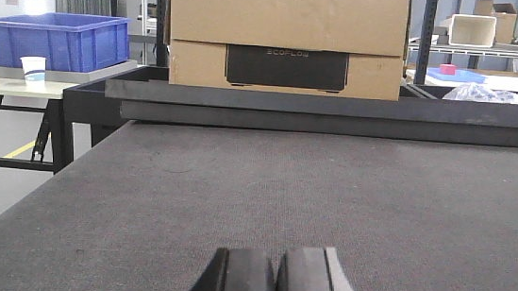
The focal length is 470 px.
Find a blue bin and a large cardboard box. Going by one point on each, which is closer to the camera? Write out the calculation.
Blue bin: pixel (57, 40), depth ≈ 139.2 cm
Large cardboard box: pixel (288, 35), depth ≈ 88.5 cm
Comparison: 88.5 < 139.2
Closer: large cardboard box
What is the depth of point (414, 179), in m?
0.702
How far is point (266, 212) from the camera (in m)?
0.556
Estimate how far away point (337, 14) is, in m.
0.879
